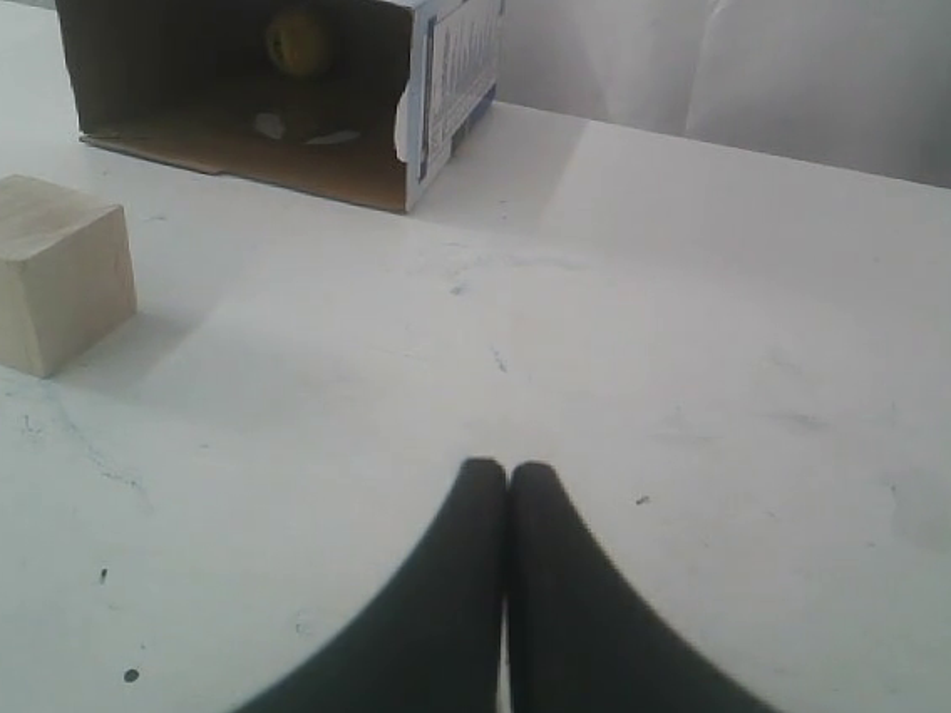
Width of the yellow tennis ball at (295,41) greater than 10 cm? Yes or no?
no
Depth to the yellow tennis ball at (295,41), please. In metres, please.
0.673 m
